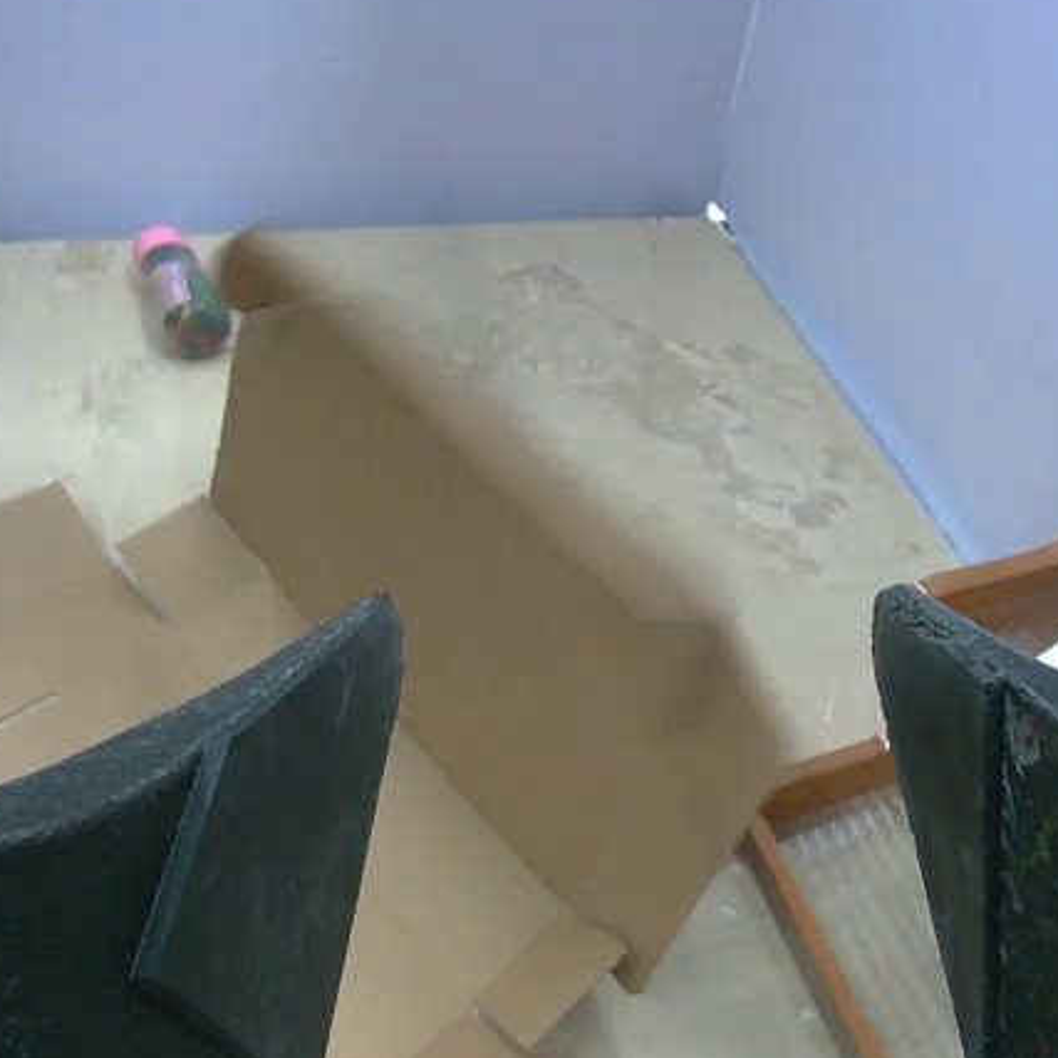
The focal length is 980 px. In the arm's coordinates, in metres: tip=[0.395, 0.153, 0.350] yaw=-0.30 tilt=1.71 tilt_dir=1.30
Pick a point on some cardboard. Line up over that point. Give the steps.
Cardboard: pixel (585, 749)
Where the gripper would land: below the image
Offset right in the image ≈ 0.018 m
Offset up in the image ≈ 0.132 m
Image right, in the arm's axes = (cos(yaw), sin(yaw)) = (cos(-0.30), sin(-0.30)) = (0.955, -0.296)
Image up, in the arm's axes = (-sin(yaw), cos(yaw)) = (0.296, 0.955)
Move = offset right × image right + offset up × image up = 0.018 × (0.955, -0.296) + 0.132 × (0.296, 0.955) = (0.056, 0.121) m
Goal = tip + move = (0.395, 0.153) + (0.056, 0.121) = (0.451, 0.274) m
Length of the move = √(0.056² + 0.121²) = 0.133 m
Lined up before the move (within 0.02 m)? 0.133 ≥ 0.02, so no
